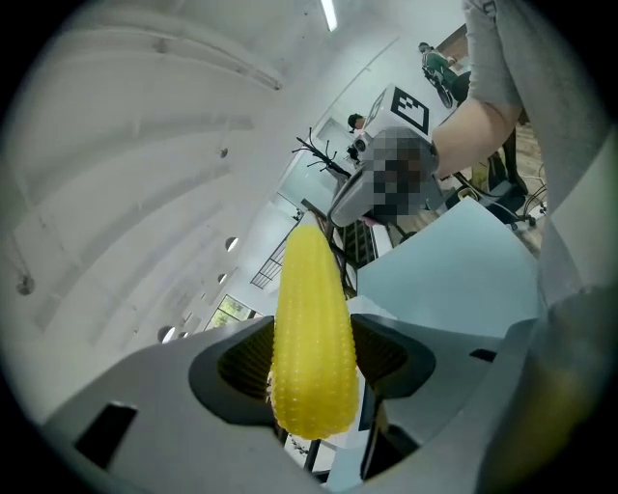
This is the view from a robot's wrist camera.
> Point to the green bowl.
I can't spot any green bowl.
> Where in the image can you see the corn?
(311, 328)
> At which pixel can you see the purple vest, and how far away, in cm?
I don't see any purple vest in this image.
